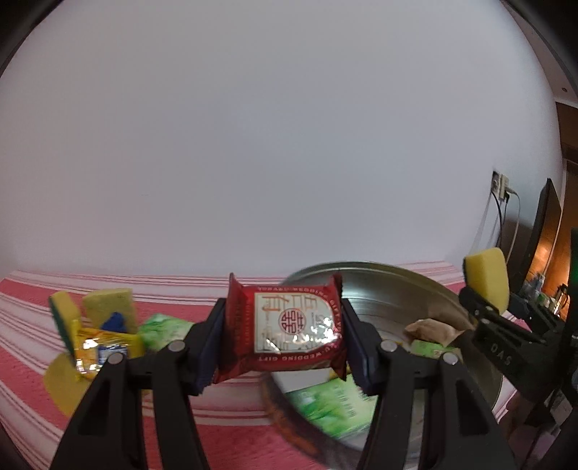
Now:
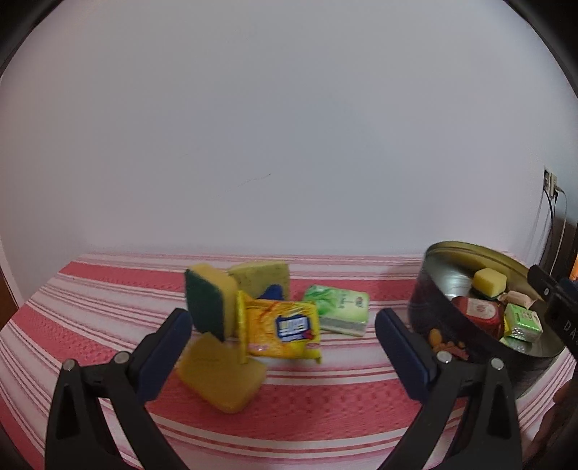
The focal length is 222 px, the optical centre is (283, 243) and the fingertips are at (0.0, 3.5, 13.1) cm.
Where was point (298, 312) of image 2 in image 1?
[117, 343]
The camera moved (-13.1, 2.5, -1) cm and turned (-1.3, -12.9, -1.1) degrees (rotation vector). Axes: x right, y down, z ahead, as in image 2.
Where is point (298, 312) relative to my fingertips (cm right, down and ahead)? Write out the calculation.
In image 1: (117, 343)
Lens distortion: too large to triangulate
Depth ~ 18.6 cm
Right of the camera = (x - centre x) * depth / focal length = (298 - 283) * 18.6 / 222 = 1.3 cm
Down from the camera = (y - centre y) * depth / focal length = (312 - 243) * 18.6 / 222 = 5.8 cm
From the fingertips = (right, down, depth) - fingertips = (1.3, 5.8, 18.6) - (0.0, 3.5, 13.1) = (1.3, 2.3, 5.5) cm
Between the fingers? no
